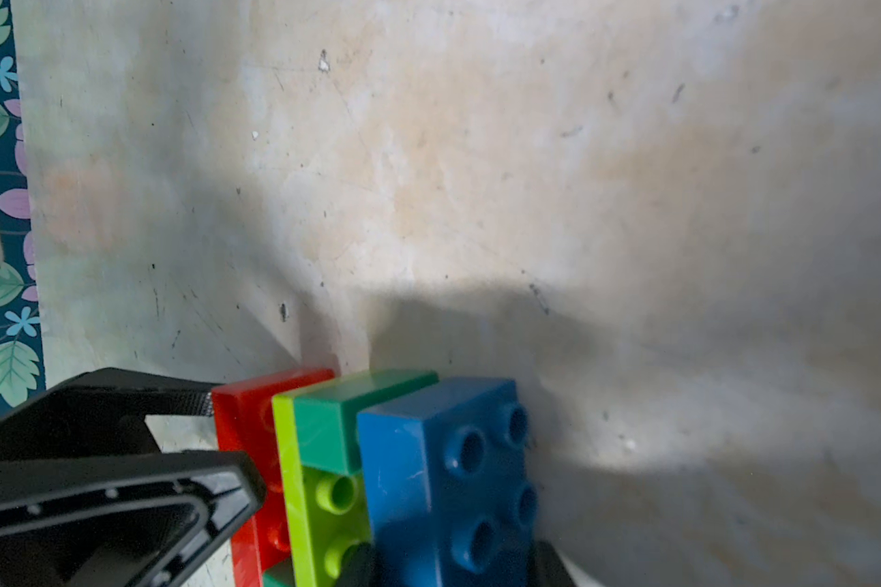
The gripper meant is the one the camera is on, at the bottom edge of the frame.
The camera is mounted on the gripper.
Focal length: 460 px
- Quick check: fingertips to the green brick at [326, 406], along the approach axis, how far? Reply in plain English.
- To be level with the green brick at [326, 406], the gripper must still advance 14 millimeters.
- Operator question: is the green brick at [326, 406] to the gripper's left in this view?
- Yes.
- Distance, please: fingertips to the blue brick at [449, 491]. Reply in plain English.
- The blue brick at [449, 491] lies roughly 24 millimeters from the fingertips.
